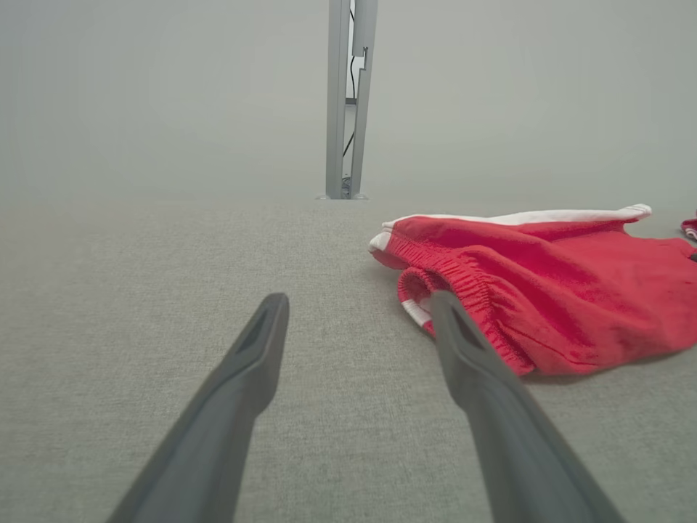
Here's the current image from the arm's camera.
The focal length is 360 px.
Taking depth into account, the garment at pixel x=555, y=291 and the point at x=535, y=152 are 24.5 inches apart.
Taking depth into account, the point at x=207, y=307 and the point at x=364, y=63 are 21.1 inches apart.
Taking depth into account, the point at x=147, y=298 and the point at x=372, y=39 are 21.7 inches apart.
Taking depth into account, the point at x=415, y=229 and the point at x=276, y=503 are 6.7 inches apart.
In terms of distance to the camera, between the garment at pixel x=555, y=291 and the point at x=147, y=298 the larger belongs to the point at x=147, y=298.
